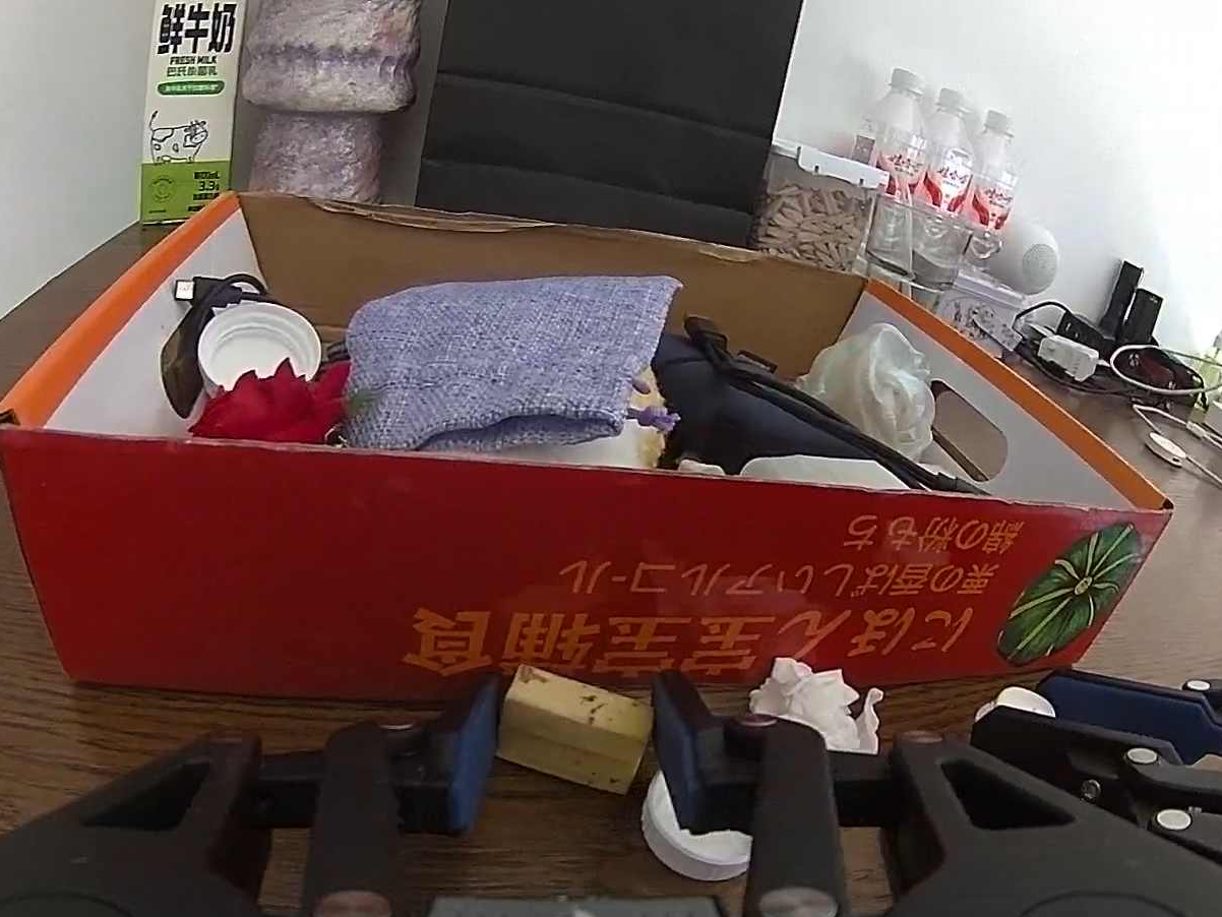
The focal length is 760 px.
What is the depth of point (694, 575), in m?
0.162
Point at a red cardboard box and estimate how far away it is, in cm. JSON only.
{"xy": [259, 564], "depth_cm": 13.9}
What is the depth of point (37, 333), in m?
0.310
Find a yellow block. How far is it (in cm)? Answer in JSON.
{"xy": [579, 727], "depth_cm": 15.1}
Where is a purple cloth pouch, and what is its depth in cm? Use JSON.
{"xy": [513, 361], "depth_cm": 19.9}
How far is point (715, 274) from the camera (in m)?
0.362
